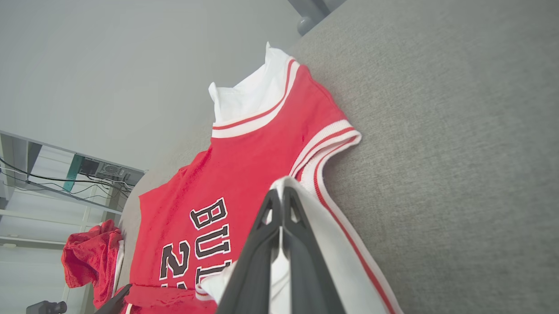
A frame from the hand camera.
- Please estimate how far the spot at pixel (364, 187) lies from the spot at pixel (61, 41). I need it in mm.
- Best guess: 729 millimetres.
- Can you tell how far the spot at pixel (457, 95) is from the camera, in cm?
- Around 11.7 centimetres.
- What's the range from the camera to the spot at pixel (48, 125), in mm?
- I'd say 739 millimetres.
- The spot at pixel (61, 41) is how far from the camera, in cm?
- It's about 50.9 centimetres away.
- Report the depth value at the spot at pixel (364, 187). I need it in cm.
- The camera is 13.1 centimetres from the spot at pixel (364, 187).
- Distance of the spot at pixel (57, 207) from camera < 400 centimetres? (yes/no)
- Yes.
